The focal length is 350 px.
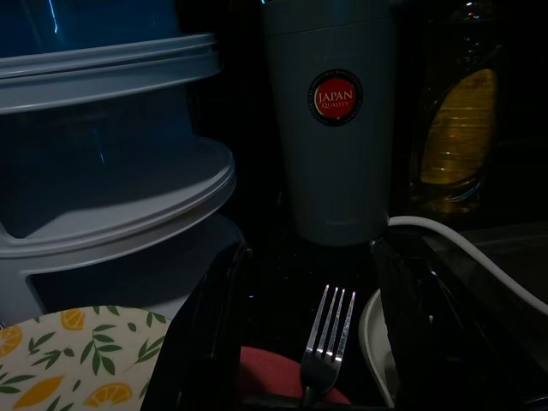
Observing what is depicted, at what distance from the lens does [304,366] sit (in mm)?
216

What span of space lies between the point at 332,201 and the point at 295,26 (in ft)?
0.513

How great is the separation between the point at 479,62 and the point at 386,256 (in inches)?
13.52

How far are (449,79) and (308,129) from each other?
17.5 centimetres

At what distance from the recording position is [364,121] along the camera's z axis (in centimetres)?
29.8

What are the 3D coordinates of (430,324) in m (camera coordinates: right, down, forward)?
(0.031, 0.024, 0.071)

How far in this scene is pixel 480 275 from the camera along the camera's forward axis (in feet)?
1.211

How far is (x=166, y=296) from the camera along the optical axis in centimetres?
29.0

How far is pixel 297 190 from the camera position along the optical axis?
0.358 metres

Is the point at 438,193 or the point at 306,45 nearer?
the point at 306,45

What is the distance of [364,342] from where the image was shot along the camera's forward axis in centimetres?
20.7

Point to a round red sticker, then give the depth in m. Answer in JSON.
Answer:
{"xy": [334, 98], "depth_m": 0.286}

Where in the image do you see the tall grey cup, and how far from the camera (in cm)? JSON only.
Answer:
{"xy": [330, 129], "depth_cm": 29.9}

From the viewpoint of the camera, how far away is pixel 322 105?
0.290m

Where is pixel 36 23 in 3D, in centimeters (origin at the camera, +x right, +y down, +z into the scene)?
(-21.6, -16.4, 31.4)

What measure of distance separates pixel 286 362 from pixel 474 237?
0.284 m

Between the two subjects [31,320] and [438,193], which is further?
[438,193]

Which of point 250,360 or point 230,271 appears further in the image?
point 250,360

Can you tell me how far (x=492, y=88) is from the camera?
365 mm
